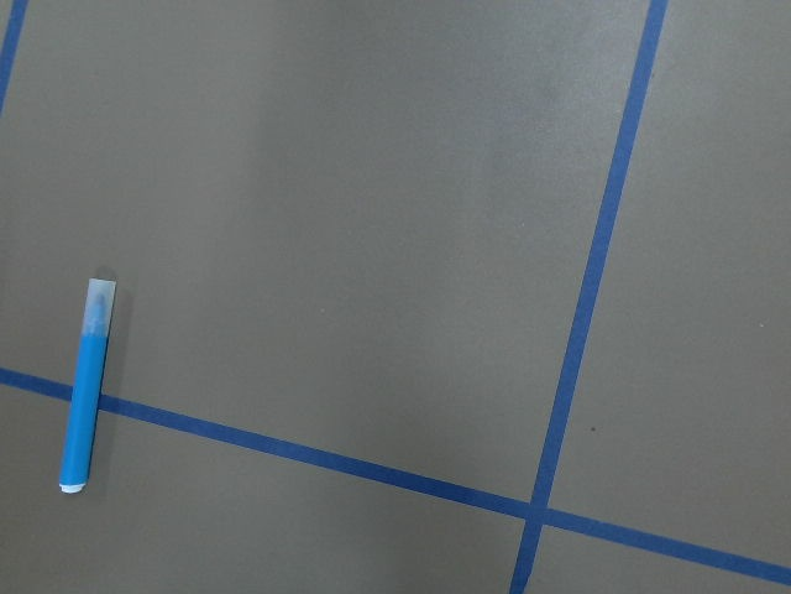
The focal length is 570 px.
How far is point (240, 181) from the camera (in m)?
0.361
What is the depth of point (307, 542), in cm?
35.0
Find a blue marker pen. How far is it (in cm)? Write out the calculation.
Location: (83, 408)
Edges: (71, 493), (102, 280)
Size in the image = sqrt((102 - 71)^2 + (493 - 280)^2) = 215 px
Physical size ≈ 13.2 cm
Distance from the camera = focal length * physical size / size in the image = 570 * 13.2 / 215 = 35.0 cm
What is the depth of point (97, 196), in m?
0.367
